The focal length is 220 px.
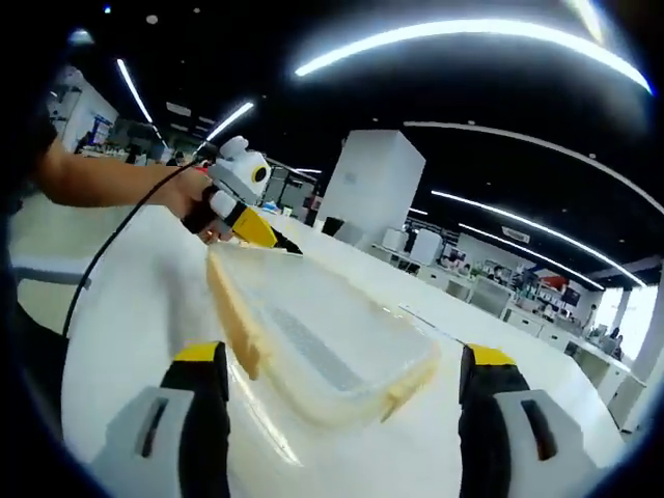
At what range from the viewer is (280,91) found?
297.8 cm

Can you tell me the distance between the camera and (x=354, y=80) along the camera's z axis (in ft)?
7.560

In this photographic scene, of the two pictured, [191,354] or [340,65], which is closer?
[191,354]

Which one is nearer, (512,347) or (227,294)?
(227,294)

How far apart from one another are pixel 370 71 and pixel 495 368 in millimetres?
3048

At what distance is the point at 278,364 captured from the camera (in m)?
0.080

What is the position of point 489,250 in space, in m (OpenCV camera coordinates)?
(3.966, -0.065, 5.056)

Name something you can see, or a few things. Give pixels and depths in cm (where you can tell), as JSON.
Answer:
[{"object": "box", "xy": [311, 348]}, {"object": "yellow latch", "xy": [233, 311], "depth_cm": 10.4}, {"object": "black cable", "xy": [102, 250]}]

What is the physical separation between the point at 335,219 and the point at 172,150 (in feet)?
17.903

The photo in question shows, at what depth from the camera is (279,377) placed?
7.5 cm

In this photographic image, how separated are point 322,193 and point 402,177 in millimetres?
1668

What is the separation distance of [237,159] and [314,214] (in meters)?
3.967

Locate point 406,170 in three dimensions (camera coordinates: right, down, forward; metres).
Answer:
(1.068, -1.418, 3.487)

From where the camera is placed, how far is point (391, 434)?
0.436 ft

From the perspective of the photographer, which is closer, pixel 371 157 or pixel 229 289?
pixel 229 289

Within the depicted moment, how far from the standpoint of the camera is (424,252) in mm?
2582

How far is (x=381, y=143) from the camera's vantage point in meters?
3.266

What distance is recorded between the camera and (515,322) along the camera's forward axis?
1.637 m
